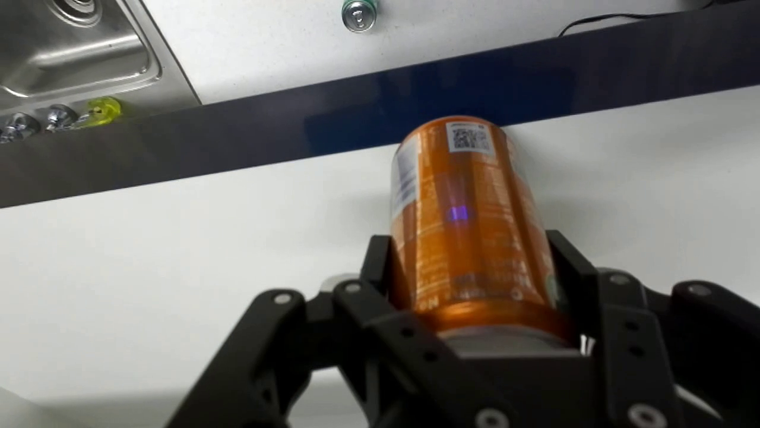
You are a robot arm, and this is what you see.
In this image, is the can located at (466, 195) narrower than 3.4 cm? Yes or no?
No.
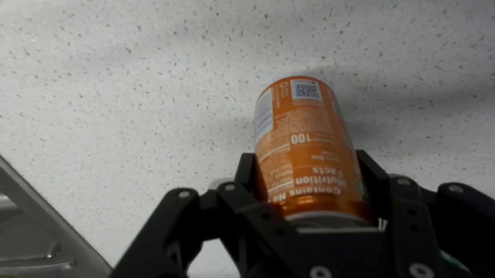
In this image, is the orange soda can located at (303, 143) narrower than 7 cm? Yes or no?
Yes.
